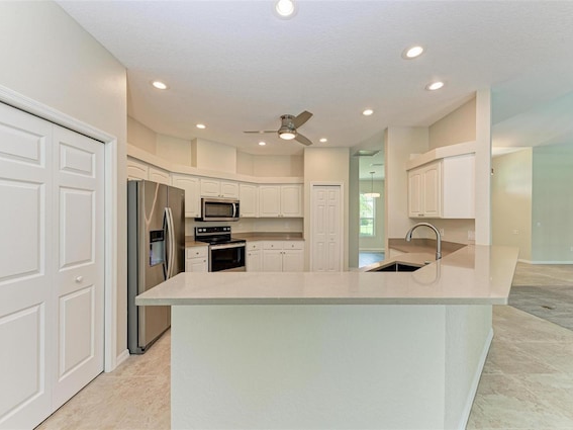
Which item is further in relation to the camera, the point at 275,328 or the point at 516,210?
the point at 516,210

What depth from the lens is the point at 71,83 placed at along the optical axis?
187 cm

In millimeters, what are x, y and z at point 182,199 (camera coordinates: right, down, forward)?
(-1357, -198, 3364)

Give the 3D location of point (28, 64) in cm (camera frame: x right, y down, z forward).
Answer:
(-157, -92, 159)

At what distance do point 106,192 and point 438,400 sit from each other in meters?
2.74

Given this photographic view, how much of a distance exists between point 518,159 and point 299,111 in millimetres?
7125

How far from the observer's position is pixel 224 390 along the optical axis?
1.28 m

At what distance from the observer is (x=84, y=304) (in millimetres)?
2014

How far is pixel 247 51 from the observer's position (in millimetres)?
2195

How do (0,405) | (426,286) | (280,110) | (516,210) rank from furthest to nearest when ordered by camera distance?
(516,210)
(280,110)
(0,405)
(426,286)

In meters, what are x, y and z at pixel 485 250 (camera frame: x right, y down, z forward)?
(1.97, 0.35, 2.50)

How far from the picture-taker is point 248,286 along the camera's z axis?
1.20 metres

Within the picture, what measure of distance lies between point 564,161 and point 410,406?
8.97 metres

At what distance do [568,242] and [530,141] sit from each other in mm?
3188

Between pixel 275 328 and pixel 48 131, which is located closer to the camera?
pixel 275 328

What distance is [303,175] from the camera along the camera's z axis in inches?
221

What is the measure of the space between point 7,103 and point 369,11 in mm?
2315

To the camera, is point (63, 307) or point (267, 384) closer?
point (267, 384)

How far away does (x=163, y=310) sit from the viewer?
9.38 feet

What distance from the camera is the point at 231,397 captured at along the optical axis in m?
1.28

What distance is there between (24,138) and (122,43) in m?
1.11

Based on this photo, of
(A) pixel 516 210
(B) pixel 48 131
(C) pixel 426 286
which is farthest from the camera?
(A) pixel 516 210

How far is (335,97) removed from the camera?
120 inches
